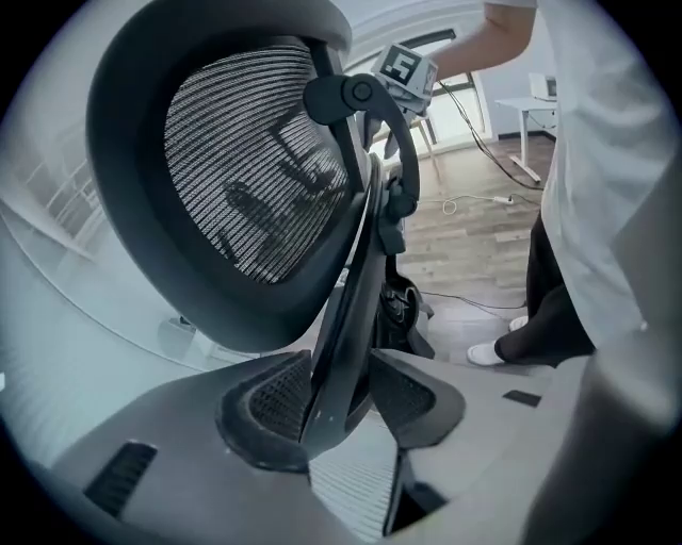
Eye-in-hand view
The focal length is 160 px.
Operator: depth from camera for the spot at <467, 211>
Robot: That's 125.8 centimeters.
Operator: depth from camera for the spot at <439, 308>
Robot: That's 100.2 centimeters.
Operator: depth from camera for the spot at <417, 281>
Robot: That's 120.1 centimeters.
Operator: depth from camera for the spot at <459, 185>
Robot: That's 145.7 centimeters.
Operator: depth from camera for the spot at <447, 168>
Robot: That's 171.9 centimeters.
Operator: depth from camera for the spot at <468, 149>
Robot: That's 169.9 centimeters.
